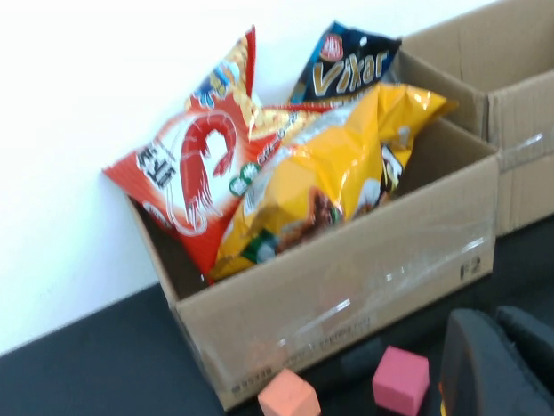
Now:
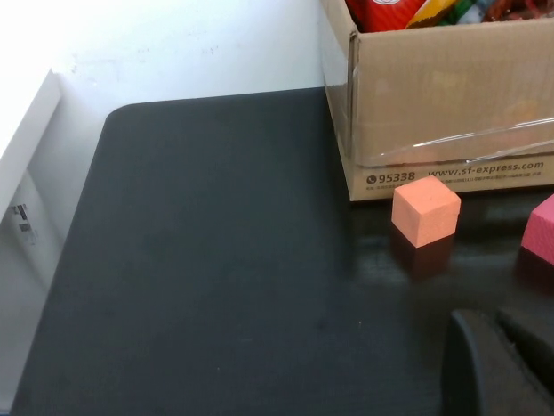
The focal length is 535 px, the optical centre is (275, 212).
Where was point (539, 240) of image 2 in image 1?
[387, 399]
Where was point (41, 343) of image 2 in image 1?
out of view
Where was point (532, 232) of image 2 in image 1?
[379, 395]
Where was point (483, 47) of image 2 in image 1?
[283, 274]
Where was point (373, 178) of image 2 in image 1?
[237, 387]
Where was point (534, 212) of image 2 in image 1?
[375, 379]
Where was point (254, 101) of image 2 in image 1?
[106, 317]
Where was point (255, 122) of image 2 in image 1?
[113, 343]
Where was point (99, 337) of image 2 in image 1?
out of view
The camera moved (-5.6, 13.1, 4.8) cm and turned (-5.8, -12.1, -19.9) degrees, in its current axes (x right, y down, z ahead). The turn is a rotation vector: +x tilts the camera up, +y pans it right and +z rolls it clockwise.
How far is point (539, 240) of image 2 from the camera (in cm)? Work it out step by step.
Match in image 1: (387, 399)
Lens distortion: small
Corrected for the turn = (387, 399) rotated by (5.8, 12.1, 19.9) degrees = (439, 396)
Parallax in y = 396 - 240 = 156 px
Pixels from centre = 396 - 212 = 184 px
Depth = (focal length * move down - pixels from centre * move ahead) / parallax = (535 * 13.1 - 184 * 4.8) / 156 = (7008.5 - 883.2) / 156 = 6125.3 / 156 = 39.3 cm
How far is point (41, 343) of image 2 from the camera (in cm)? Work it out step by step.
Match in image 1: out of view, so can't triangulate
Estimated depth: about 37.5 cm
